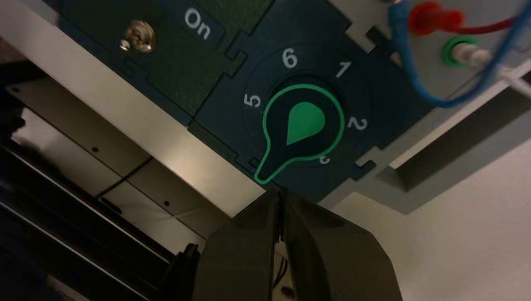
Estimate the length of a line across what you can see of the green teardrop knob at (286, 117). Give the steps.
True size ≈ 4.0 cm
Endpoints: (275, 94), (306, 160)
Size in the image = √((306 - 275)² + (160 - 94)²) = 73 px
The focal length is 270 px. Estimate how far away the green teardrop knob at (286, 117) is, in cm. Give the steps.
Depth = focal length × true size / size in the image = 270 × 4.0 / 73 = 14.8 cm
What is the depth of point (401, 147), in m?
0.154
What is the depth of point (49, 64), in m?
0.274
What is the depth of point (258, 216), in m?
0.099
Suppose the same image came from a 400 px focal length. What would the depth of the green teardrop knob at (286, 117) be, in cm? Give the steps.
Depth = focal length × true size / size in the image = 400 × 4.0 / 73 = 21.9 cm
